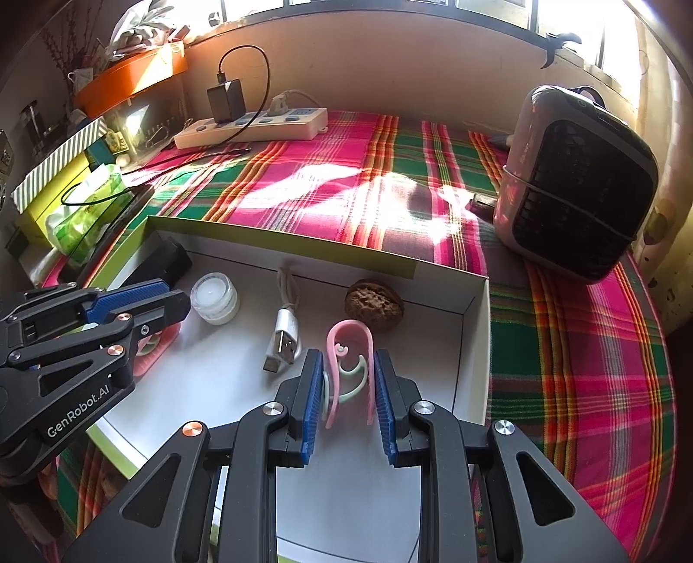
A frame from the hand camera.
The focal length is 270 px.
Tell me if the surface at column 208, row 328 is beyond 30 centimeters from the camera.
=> no
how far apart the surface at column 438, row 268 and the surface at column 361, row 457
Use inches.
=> around 3.8 inches
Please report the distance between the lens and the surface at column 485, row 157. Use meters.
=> around 0.282 meters
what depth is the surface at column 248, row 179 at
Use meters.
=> around 0.245 meters
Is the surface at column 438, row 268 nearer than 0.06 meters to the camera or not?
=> no
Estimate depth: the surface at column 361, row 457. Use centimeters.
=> around 10.4 centimeters
